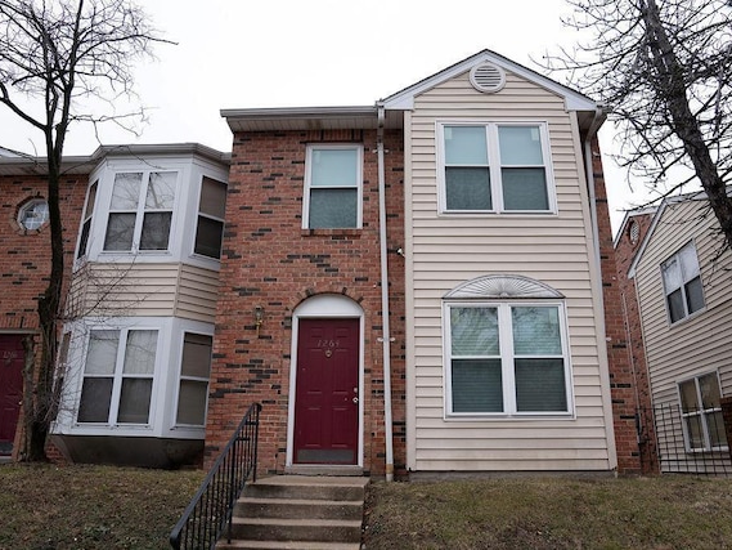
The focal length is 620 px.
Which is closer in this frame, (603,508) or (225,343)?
(603,508)

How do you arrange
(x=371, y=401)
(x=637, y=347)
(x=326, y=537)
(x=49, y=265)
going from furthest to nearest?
(x=637, y=347) > (x=49, y=265) > (x=371, y=401) > (x=326, y=537)

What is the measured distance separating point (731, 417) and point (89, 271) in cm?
1038

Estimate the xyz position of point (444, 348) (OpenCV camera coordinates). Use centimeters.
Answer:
(112, 104, 879)

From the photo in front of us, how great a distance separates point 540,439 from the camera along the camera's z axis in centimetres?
844

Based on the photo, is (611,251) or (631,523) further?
(611,251)

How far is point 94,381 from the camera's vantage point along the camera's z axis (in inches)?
390

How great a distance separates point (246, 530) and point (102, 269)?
5.75 metres

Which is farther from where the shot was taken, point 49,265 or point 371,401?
point 49,265

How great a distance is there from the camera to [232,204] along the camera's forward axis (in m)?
10.1

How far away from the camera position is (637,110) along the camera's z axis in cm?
822

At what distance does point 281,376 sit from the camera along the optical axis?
362 inches

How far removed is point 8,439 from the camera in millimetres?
10547

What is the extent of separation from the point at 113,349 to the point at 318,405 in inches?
140

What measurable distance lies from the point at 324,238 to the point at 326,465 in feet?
11.3

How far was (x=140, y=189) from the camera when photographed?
10.9 meters

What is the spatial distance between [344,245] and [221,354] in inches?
98.8

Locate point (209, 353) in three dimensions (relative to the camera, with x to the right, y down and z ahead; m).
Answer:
(-2.64, 1.32, 10.44)

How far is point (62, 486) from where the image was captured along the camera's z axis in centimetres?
753

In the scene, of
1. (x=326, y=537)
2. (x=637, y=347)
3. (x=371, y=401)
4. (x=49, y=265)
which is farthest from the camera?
(x=637, y=347)

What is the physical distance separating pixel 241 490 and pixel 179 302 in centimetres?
419

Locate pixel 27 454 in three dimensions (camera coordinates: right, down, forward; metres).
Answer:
(-4.75, 2.51, 8.75)

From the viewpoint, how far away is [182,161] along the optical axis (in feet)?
35.9
